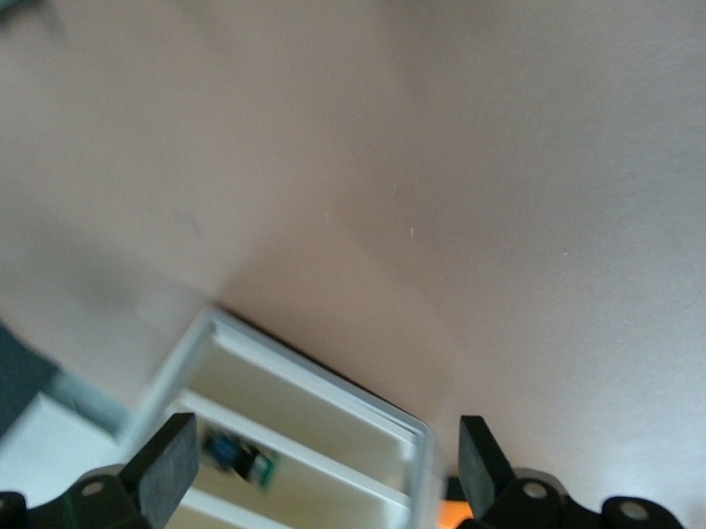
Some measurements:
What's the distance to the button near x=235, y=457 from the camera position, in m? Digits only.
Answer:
0.42
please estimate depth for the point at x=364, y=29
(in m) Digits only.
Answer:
0.21
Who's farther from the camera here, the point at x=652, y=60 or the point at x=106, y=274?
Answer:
point at x=106, y=274
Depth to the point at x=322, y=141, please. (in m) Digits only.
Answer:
0.26
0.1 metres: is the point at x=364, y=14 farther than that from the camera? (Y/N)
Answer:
Y.
